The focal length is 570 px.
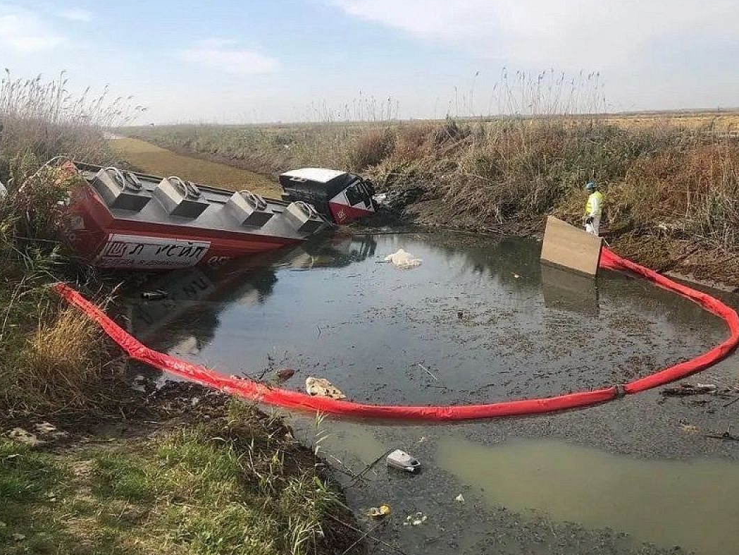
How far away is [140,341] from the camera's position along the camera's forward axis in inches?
279

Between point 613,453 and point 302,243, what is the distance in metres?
9.47

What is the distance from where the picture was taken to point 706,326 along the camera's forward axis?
23.9 ft

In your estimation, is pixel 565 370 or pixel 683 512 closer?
pixel 683 512

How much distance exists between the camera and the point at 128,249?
28.6ft

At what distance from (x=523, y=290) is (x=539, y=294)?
33cm

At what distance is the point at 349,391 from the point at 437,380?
0.92 meters

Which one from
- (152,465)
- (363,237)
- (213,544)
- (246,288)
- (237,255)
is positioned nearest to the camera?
(213,544)

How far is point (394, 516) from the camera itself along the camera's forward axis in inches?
148

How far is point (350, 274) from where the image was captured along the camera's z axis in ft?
34.1

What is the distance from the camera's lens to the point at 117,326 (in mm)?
6481

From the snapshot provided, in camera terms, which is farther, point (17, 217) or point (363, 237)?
point (363, 237)

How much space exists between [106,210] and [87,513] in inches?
246

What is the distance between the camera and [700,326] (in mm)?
7298

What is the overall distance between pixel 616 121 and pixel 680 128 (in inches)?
255

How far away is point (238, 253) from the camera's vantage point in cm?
1126

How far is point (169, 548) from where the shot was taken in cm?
284

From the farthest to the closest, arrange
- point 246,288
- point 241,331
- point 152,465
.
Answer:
point 246,288
point 241,331
point 152,465

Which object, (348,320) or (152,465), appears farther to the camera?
(348,320)

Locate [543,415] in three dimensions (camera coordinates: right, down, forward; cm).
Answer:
(155, 122, 509)

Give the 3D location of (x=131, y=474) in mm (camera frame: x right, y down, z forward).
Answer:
(-1432, 1187, 3456)

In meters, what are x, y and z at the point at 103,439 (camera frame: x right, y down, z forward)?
(-1.91, 1.16, 4.13)

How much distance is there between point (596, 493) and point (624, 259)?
22.5ft
